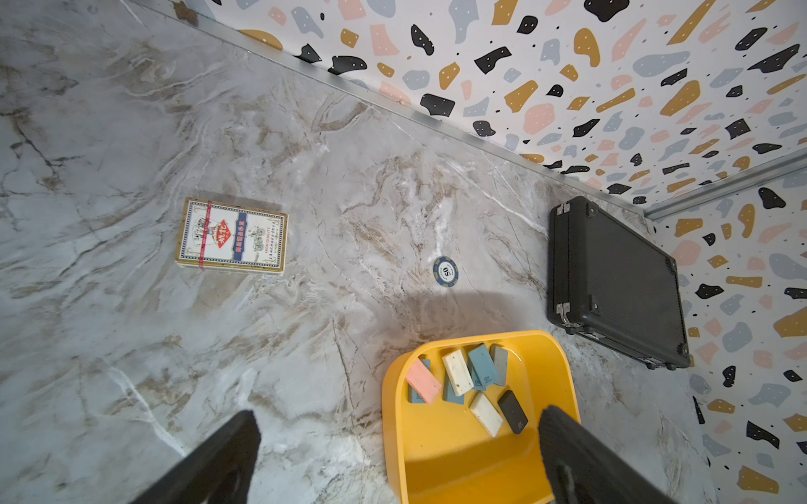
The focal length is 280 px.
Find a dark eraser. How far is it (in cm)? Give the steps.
Position in the image: (508, 403)
Edges: (503, 394), (522, 430)
Apparent span = sqrt((522 - 503)^2 + (430 - 394)^2) = 41 px
Physical span: about 5.0 cm
Distance = focal length * physical span / apparent span = 280 * 5.0 / 41 = 34.1 cm
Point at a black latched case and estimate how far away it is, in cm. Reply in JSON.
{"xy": [612, 300], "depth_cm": 43.7}
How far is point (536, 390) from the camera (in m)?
0.386
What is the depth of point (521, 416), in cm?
37.2
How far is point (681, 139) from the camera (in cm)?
50.9
